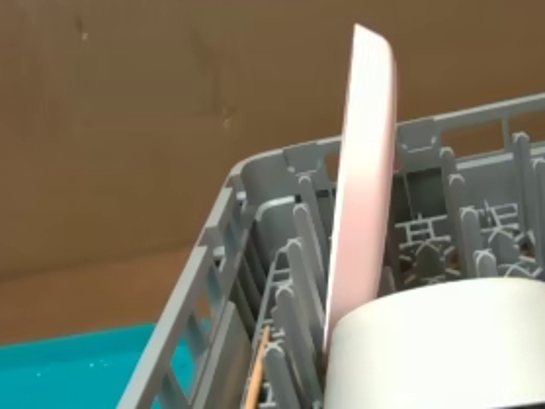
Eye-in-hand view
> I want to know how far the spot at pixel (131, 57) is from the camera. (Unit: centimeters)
around 59.4 cm
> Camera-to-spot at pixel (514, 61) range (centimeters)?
around 54.3 cm
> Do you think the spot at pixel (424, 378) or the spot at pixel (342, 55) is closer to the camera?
the spot at pixel (424, 378)
